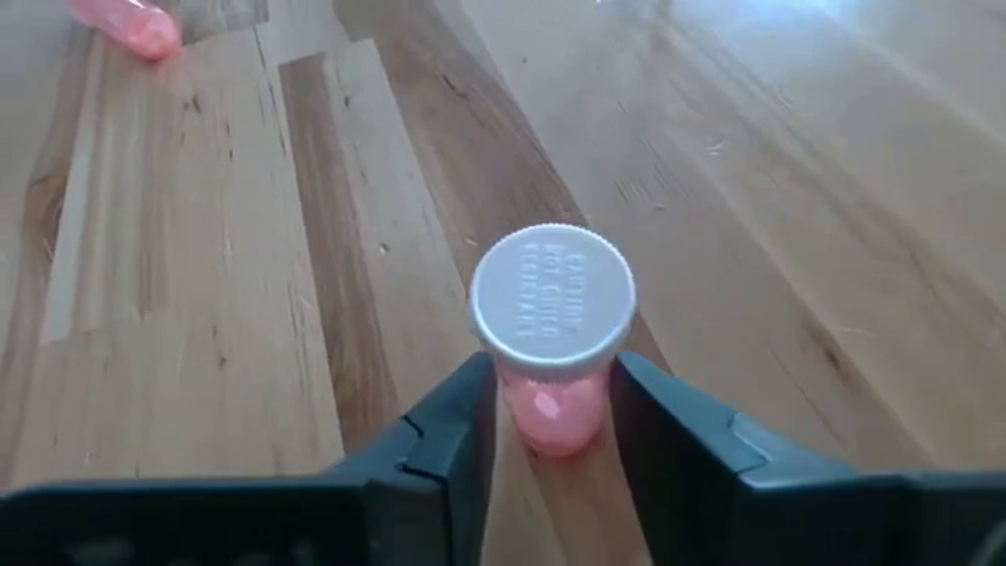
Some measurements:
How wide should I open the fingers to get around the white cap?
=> 2.7 cm
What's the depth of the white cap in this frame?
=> 8.3 cm
